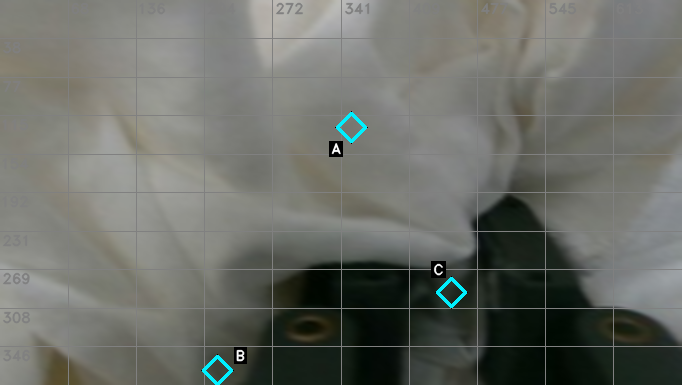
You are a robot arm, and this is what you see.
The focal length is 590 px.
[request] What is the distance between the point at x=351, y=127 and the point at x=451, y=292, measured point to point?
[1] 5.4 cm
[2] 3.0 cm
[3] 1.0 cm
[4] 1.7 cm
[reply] 2
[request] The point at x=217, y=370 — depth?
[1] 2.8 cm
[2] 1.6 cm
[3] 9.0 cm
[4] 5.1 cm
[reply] 3
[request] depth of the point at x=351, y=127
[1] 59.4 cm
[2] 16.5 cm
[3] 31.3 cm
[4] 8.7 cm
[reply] 4
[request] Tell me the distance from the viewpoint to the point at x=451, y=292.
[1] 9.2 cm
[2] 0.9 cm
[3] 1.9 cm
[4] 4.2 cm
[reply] 1
